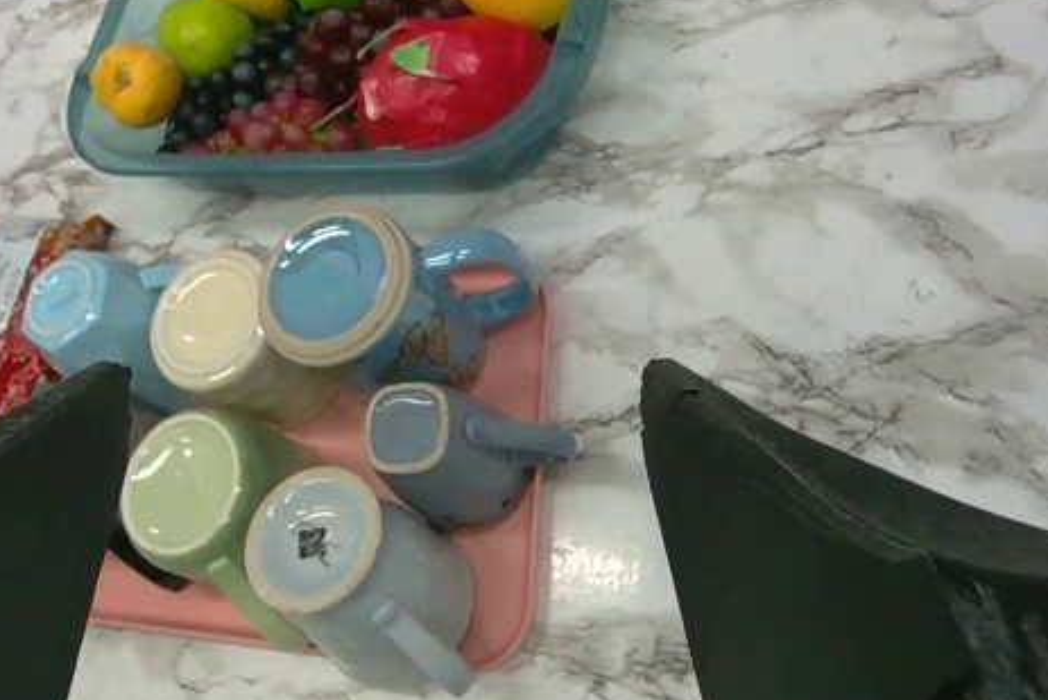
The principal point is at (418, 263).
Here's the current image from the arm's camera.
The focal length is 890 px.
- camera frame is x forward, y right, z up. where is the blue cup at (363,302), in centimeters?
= (41.4, -2.6, -1.8)
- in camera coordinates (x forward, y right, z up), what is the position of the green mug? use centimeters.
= (44.2, -10.7, -10.2)
